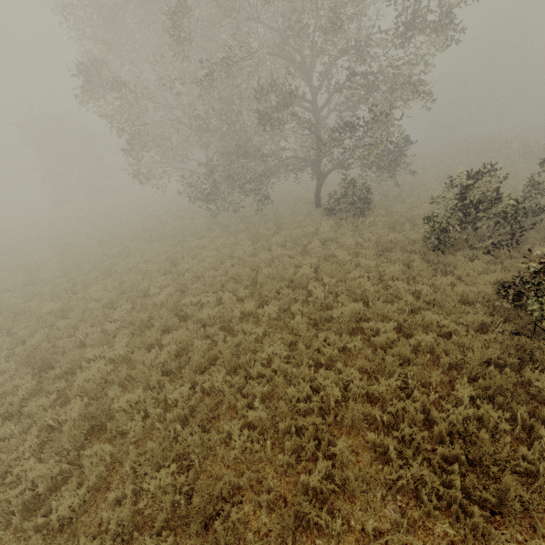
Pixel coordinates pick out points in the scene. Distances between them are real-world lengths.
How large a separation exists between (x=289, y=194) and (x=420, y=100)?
13.9 metres

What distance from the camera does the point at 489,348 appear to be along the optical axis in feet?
20.2

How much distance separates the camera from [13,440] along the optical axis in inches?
209

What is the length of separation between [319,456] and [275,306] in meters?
4.08

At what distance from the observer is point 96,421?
5.72m

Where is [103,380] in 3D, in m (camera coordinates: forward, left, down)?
(6.77, 4.20, 2.68)

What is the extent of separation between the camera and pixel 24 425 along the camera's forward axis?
19.6 feet

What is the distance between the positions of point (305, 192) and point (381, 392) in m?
23.0

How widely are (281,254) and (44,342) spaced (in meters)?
8.82

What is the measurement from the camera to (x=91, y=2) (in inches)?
665

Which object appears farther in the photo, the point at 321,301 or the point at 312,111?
the point at 312,111

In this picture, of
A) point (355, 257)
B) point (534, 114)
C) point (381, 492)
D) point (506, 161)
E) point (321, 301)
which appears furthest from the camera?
point (534, 114)

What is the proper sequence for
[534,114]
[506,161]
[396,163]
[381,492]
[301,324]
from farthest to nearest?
1. [534,114]
2. [506,161]
3. [396,163]
4. [301,324]
5. [381,492]

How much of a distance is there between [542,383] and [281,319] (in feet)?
19.3

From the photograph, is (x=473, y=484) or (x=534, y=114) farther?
(x=534, y=114)

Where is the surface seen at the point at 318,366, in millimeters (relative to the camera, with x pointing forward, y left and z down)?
(6512, -1089, 2249)

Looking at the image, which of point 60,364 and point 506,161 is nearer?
point 60,364

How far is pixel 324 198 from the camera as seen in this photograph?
21.4 m

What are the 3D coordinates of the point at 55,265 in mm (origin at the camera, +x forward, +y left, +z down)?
(15070, 11986, -400)
